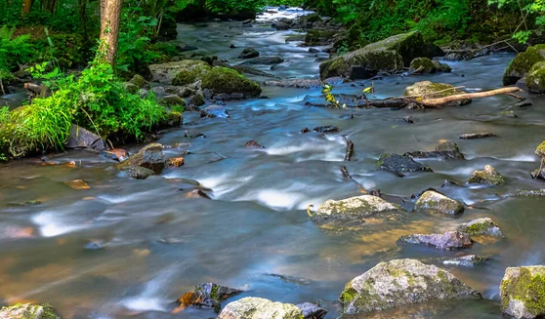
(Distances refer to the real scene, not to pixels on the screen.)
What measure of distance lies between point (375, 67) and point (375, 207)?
31.1 ft

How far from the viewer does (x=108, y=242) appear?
16.9 ft

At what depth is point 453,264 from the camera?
4248 millimetres

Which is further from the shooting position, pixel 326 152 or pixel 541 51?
pixel 541 51

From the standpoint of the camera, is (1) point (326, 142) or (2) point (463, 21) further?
(2) point (463, 21)

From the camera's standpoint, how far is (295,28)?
26.6m

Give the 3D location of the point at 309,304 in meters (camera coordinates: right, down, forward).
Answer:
(0.25, 0.98, 3.64)

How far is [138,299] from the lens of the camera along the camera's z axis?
4064 millimetres

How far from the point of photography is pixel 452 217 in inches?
207

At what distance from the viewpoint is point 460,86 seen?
1196cm

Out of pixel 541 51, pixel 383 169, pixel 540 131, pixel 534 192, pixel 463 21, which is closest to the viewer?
pixel 534 192

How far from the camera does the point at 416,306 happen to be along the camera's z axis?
3.57 metres

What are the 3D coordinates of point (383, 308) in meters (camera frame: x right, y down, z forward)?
(0.73, 0.98, 3.56)

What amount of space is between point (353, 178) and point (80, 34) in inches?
485

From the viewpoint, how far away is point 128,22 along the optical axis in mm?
14956

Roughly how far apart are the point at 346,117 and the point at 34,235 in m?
6.22

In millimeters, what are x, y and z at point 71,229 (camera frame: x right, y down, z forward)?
(-2024, 709, 5459)

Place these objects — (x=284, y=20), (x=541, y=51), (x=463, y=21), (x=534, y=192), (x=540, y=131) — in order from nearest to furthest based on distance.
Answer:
(x=534, y=192) → (x=540, y=131) → (x=541, y=51) → (x=463, y=21) → (x=284, y=20)

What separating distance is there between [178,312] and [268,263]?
3.28 ft

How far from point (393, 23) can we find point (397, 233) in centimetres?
1640

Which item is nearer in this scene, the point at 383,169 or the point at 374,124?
the point at 383,169

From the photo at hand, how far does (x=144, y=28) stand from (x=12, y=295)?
15.1 metres

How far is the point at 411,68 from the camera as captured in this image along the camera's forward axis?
14210mm
